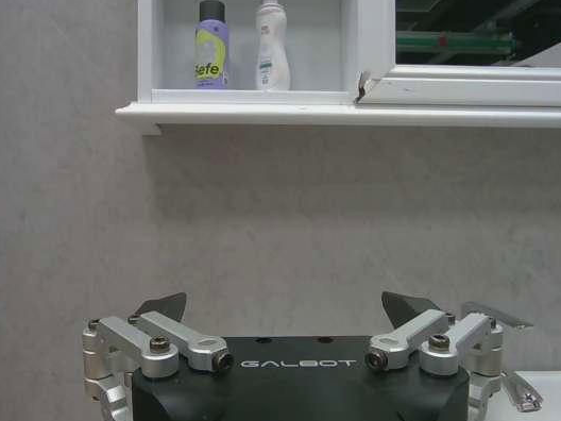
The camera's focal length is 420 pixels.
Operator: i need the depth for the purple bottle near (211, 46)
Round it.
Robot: 53 centimeters
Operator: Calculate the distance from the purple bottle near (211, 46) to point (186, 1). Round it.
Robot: 14 centimeters
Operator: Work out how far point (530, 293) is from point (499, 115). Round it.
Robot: 31 centimeters
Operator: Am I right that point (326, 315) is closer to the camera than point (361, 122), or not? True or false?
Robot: False
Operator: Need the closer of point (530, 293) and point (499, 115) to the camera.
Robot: Point (499, 115)
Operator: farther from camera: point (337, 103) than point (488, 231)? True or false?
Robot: False
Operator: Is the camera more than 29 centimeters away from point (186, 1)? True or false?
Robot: True
